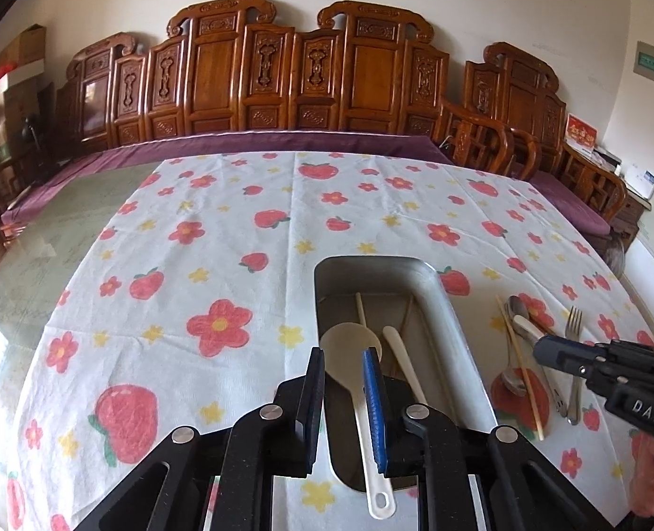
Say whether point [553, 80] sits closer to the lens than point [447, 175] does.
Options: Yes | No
No
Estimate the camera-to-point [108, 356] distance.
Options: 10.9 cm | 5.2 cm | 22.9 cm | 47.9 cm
22.9 cm
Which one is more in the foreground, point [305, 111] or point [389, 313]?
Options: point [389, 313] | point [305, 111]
point [389, 313]
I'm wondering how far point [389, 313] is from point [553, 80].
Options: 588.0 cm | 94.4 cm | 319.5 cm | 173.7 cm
173.7 cm
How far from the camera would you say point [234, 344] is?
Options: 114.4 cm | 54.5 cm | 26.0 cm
26.0 cm
